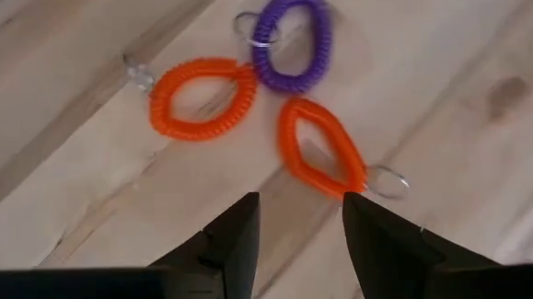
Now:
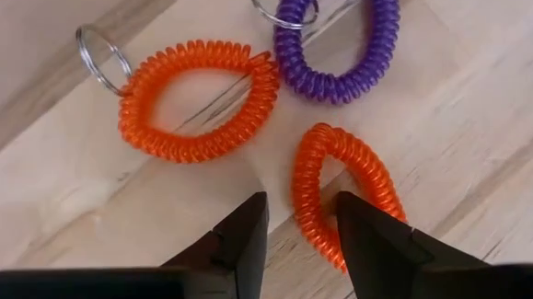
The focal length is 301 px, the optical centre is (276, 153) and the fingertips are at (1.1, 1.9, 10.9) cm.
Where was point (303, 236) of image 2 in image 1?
[293, 176]
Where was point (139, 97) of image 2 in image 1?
[162, 98]
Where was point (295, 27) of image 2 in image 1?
[265, 45]
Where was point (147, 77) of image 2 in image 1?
[167, 85]
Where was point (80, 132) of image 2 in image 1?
[121, 126]
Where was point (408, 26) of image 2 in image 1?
[341, 41]
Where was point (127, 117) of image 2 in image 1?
[155, 112]
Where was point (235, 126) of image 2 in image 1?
[230, 113]
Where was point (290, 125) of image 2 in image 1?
[266, 110]
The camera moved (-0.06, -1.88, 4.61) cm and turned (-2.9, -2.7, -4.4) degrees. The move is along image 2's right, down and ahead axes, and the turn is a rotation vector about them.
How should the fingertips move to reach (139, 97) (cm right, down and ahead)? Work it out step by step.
Match in image 1: (162, 98)
Lens distortion: small
Corrected for the turn = (162, 98) rotated by (2.9, 2.7, 4.4) degrees = (182, 75)
Parallax in x = 182 - 139 = 43 px
Pixels from centre = 182 - 276 = -94 px
Depth = (focal length * move right - pixels from centre * move ahead) / parallax = (301 * (-0.06) - (-94) * 4.61) / 43 = (-18.06 - (-433.34)) / 43 = 415.28 / 43 = 9.7 cm
Right of the camera = (x - centre x) * depth / focal length = (139 - 276) * 9.7 / 301 = -4.4 cm
Down from the camera = (y - centre y) * depth / focal length = (97 - 153) * 9.7 / 301 = -1.8 cm
From the fingertips = (right, down, depth) - fingertips = (-4.4, -1.8, 9.7) - (1.1, 1.9, 10.9) = (-5.5, -3.7, -1.2) cm
Would the fingertips close on that exact spot? no
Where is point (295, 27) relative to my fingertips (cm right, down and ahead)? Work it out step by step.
Match in image 1: (265, 45)
Lens distortion: small
Corrected for the turn = (265, 45) rotated by (2.9, 2.7, 4.4) degrees = (288, 27)
Parallax in x = 288 - 295 = -7 px, too small to triangulate
Estimated depth ≈ 9.5 cm
Right of the camera = (x - centre x) * depth / focal length = (295 - 276) * 9.5 / 301 = 0.6 cm
Down from the camera = (y - centre y) * depth / focal length = (27 - 153) * 9.5 / 301 = -4.0 cm
From the fingertips = (right, down, depth) - fingertips = (0.6, -4.0, 9.5) - (1.1, 1.9, 10.9) = (-0.5, -5.9, -1.4) cm
Would the fingertips close on that exact spot? no
